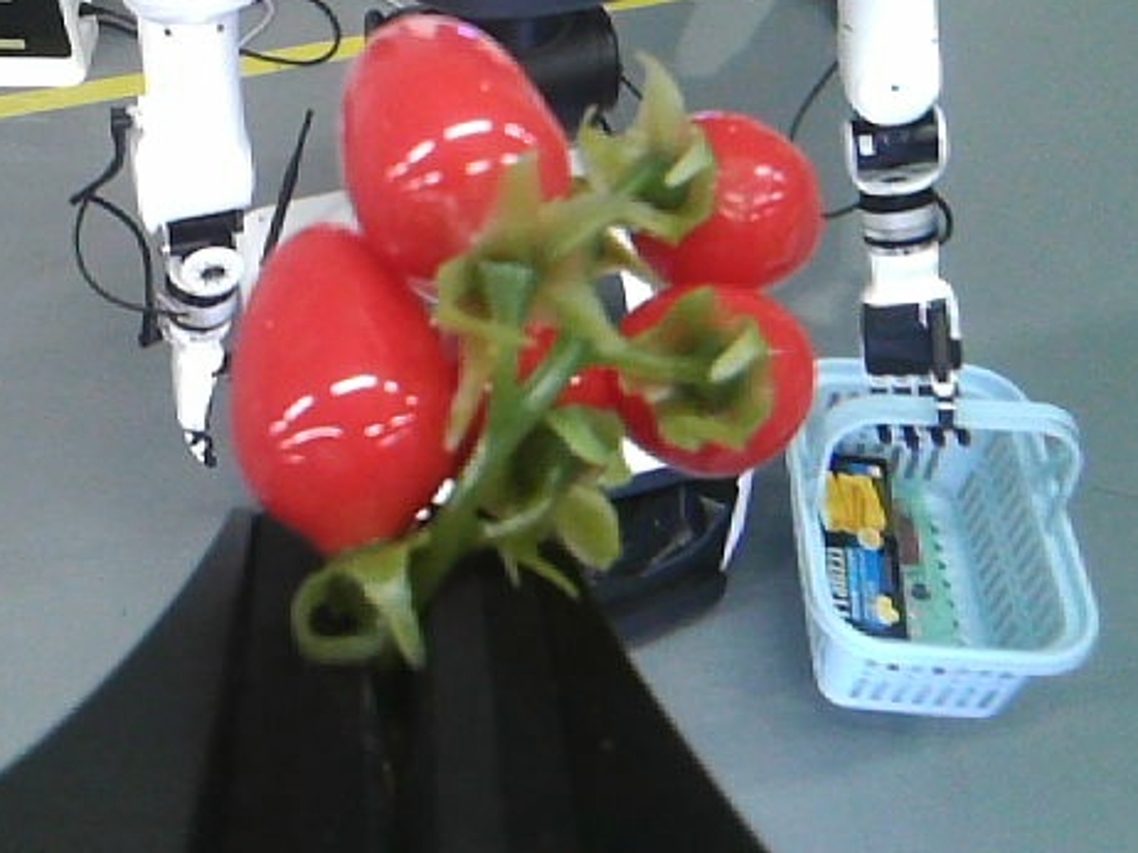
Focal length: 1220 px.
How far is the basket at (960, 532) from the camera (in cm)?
117.9
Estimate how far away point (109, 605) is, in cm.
137.3
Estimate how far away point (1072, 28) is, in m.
2.062
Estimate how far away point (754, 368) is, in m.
0.108
